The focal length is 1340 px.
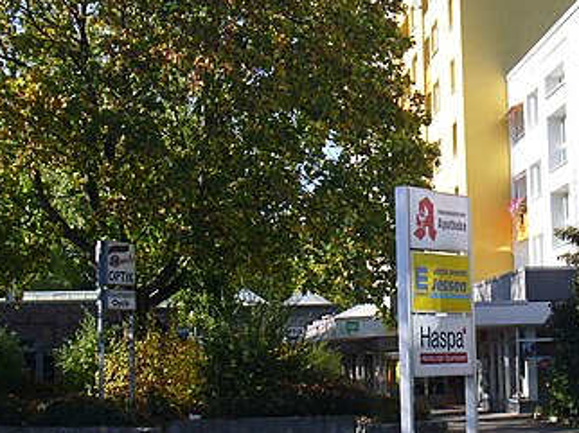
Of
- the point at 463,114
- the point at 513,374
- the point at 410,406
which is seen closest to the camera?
the point at 410,406

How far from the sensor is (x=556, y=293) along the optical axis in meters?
38.2

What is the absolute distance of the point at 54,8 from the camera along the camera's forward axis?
23841 mm

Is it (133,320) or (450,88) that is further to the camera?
(450,88)

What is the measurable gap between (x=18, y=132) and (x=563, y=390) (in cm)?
1504

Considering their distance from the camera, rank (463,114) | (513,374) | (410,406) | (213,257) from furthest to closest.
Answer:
(463,114) → (513,374) → (213,257) → (410,406)

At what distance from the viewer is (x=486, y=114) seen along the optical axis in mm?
50327

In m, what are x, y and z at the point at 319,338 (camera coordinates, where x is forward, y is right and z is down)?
(33.19, 0.74, 3.02)

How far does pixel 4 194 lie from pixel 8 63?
2.70 metres

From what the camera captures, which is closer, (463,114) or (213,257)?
(213,257)

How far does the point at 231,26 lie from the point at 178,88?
149 centimetres

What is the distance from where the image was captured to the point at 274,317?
2646cm

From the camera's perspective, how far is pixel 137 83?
23343mm

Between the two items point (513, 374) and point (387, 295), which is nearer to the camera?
point (387, 295)

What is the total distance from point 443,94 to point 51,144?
3411 cm

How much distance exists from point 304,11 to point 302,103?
1627mm

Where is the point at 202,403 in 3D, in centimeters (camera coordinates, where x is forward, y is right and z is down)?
(2497, -161, 345)

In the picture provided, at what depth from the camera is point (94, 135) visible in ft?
75.9

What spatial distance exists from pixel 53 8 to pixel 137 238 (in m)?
4.77

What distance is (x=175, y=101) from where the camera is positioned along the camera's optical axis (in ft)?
78.6

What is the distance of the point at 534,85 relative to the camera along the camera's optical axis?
45947 mm

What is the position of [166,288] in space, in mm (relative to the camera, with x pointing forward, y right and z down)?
(27463, -2498, 1460)

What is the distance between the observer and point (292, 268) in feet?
85.0
